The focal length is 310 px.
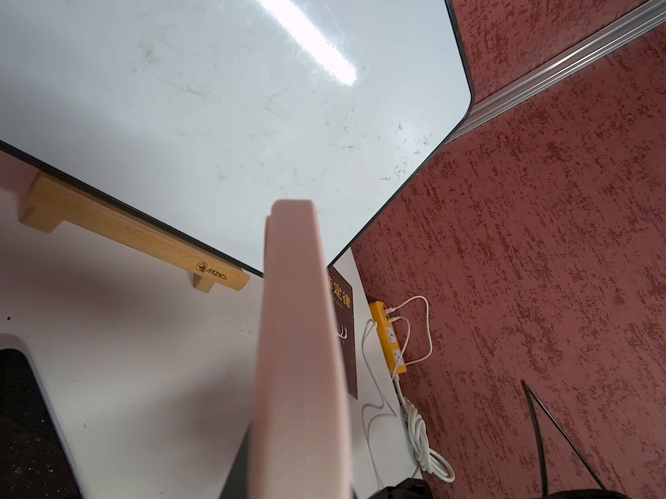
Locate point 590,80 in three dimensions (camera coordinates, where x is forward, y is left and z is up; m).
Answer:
(0.681, -0.486, 0.305)

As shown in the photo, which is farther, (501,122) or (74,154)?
(501,122)

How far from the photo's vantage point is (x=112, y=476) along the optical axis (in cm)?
20.2

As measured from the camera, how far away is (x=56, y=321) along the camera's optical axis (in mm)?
202

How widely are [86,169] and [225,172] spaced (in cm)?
10.3

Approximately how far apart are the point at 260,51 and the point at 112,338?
0.798 ft

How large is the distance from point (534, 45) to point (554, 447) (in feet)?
2.278

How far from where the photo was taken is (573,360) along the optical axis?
2.128 ft

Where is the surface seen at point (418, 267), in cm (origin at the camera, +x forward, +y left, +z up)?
(79.6, -19.9, -4.0)

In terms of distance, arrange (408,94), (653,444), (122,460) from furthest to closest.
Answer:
(653,444)
(408,94)
(122,460)

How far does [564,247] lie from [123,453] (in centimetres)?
76.6

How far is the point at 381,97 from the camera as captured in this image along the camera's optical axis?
306 millimetres

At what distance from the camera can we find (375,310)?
30.46 inches

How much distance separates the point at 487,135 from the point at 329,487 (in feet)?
2.712

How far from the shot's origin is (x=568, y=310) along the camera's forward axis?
0.660 m

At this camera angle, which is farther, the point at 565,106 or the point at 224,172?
the point at 565,106

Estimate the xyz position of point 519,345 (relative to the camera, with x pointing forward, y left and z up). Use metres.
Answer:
(0.690, -0.366, -0.181)

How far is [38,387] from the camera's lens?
17.6 cm

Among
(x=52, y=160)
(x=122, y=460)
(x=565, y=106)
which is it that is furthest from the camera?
(x=565, y=106)

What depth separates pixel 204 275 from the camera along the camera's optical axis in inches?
11.23

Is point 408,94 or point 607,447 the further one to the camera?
point 607,447

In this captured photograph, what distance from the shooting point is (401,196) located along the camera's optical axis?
833 mm

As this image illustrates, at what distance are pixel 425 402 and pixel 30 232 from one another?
0.783 metres
